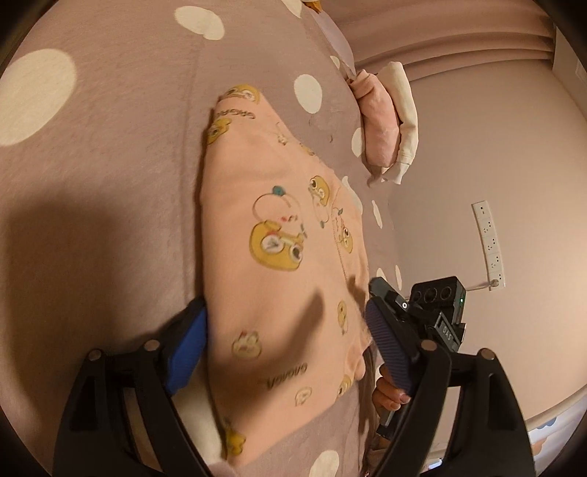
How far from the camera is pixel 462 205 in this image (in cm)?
83.1

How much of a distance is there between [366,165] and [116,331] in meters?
0.517

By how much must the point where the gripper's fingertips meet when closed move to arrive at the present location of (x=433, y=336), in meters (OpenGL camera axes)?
(0.126, -0.051, -0.032)

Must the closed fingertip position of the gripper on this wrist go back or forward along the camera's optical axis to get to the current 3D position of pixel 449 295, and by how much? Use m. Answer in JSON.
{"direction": "forward", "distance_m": 0.087}

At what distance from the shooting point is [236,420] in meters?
0.080

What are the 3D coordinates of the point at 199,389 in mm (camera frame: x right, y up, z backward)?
(-45, -70, -83)

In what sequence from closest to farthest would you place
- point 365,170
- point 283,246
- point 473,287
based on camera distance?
point 283,246
point 365,170
point 473,287

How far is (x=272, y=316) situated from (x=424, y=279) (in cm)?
101.8

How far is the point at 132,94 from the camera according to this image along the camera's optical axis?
0.077 m

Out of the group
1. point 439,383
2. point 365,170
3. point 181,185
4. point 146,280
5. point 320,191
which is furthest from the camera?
point 365,170

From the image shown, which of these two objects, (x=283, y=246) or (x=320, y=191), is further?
(x=320, y=191)

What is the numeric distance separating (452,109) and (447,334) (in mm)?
1273

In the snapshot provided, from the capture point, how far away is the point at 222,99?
0.137 meters

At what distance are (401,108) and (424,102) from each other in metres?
0.912

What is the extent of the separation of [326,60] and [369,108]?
5.33 inches

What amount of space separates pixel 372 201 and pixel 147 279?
0.484 metres

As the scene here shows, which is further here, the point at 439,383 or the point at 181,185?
the point at 181,185

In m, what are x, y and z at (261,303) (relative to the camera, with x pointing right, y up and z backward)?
(-0.016, -0.030, -0.105)

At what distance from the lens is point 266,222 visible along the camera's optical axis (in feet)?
0.392

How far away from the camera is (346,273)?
0.685 feet

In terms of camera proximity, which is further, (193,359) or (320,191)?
(320,191)

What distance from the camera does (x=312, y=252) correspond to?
14.2 centimetres

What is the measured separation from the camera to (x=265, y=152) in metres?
0.137

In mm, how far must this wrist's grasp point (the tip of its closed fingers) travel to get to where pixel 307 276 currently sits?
17

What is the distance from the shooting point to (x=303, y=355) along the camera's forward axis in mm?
112

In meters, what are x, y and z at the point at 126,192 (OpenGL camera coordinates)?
(-0.072, 0.021, -0.075)

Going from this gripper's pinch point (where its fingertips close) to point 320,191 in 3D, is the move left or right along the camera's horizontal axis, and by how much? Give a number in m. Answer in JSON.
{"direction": "right", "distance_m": 0.024}
